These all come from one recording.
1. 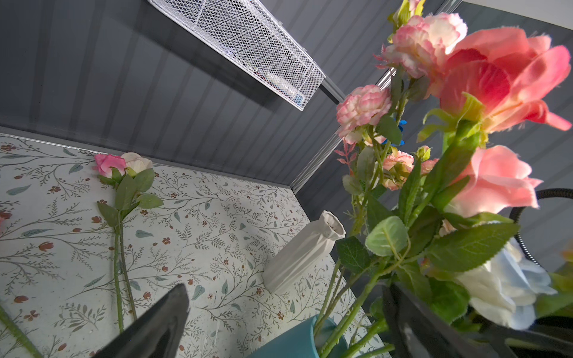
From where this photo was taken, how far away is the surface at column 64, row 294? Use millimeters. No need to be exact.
292

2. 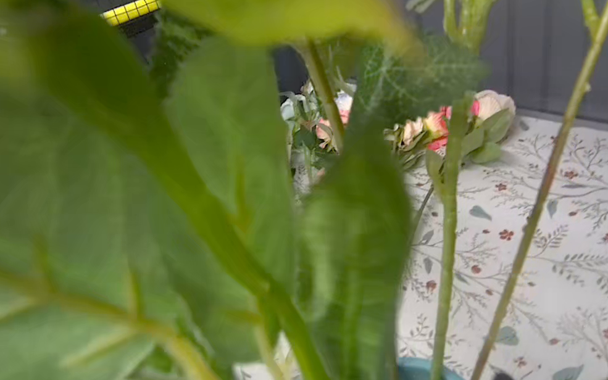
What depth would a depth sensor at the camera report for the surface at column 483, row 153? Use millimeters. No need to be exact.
553

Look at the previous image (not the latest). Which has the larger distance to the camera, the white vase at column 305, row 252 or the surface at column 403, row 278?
white vase at column 305, row 252

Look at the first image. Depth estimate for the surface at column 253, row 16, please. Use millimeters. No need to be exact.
444

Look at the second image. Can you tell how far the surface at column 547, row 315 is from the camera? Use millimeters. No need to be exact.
388

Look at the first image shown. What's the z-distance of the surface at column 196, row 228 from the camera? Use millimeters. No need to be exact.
509

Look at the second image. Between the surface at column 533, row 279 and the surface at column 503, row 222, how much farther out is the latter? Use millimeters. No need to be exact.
64

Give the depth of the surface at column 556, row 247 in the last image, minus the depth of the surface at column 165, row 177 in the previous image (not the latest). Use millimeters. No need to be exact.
-124

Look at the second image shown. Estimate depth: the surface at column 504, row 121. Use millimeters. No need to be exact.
563

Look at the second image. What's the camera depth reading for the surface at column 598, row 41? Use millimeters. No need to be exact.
112

